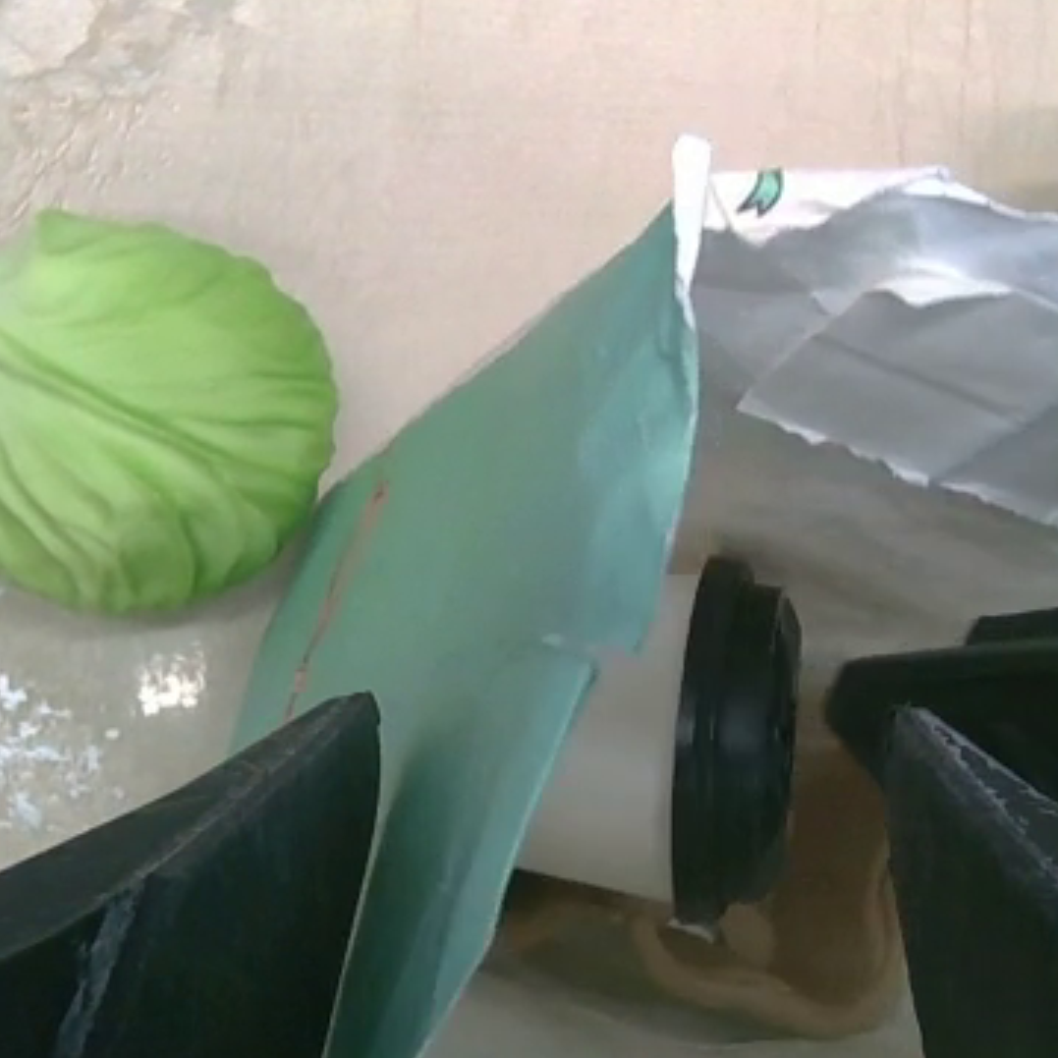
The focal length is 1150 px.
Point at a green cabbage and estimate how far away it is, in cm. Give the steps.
Position in the image: (119, 417)
Edge pixels: (89, 607), (149, 226)
Span in pixels = √((149 − 89)² + (607 − 226)²) = 386 px
Real span ≈ 9.3 cm
Depth = focal length × real span ÷ span in pixels = 1150 × 9.3 ÷ 386 = 27.7 cm
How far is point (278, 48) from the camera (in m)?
0.374
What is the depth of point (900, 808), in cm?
13.7
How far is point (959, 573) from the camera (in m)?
0.237
